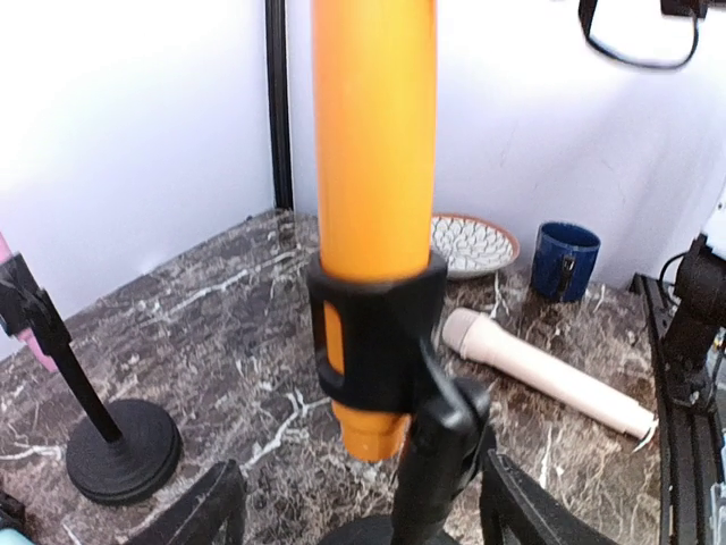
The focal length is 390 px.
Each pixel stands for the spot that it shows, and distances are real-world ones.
| straight-line distance point 91,445 to point 560,383 | 422 millimetres |
| straight-line distance point 345,287 to point 93,400 | 251 millimetres |
| straight-line distance point 386,244 to point 632,304 | 539 millimetres |
| point 91,445 compared to point 386,244, nearer | point 386,244 |
| closest to lens, point 632,304 or point 93,400 | point 93,400 |
| viewer distance to point 345,287 | 106 millimetres |
| estimated depth of point 560,383 | 316 millimetres |
